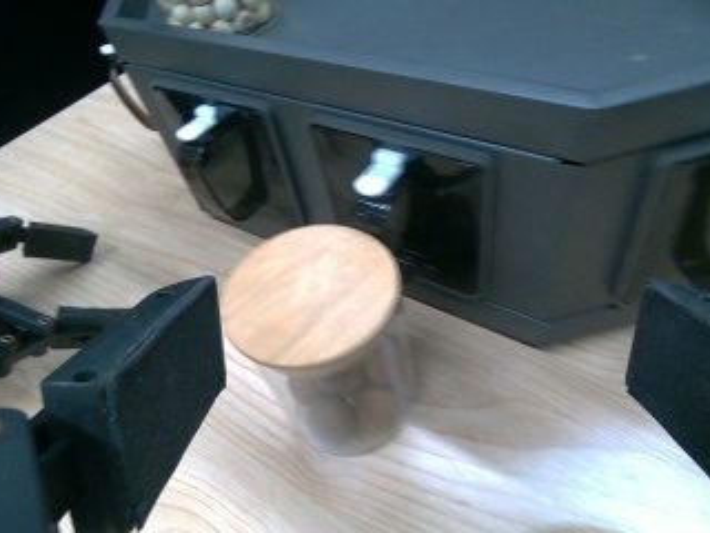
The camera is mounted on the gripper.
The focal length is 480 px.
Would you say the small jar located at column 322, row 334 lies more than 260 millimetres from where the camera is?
No
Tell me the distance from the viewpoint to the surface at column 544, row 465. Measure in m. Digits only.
0.20
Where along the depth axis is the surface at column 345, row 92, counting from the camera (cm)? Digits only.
19
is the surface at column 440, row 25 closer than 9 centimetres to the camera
No
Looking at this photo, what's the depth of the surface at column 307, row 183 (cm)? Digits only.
25
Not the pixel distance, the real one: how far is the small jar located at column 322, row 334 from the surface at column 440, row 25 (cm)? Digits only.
17
